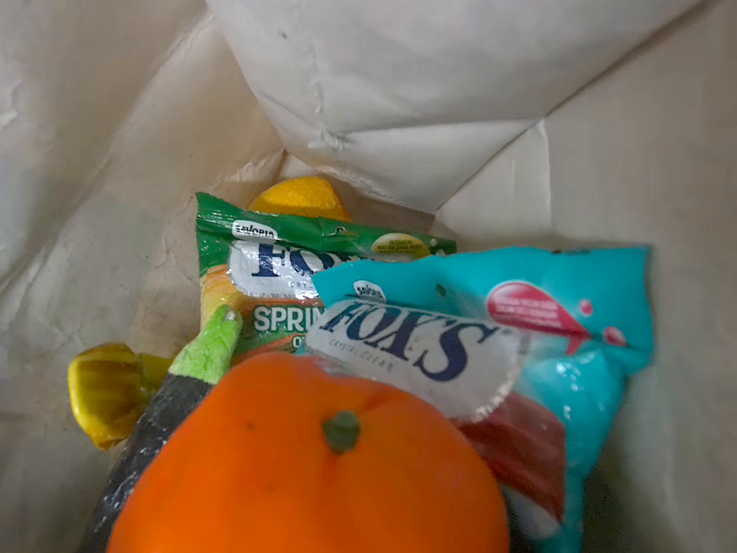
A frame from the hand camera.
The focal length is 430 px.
depth at the green stalk at (209, 350): 15.8 cm
depth at the light blue packet at (595, 343): 9.6 cm
depth at the spot at pixel (480, 443): 9.8 cm
depth at the spot at pixel (621, 320): 9.2 cm
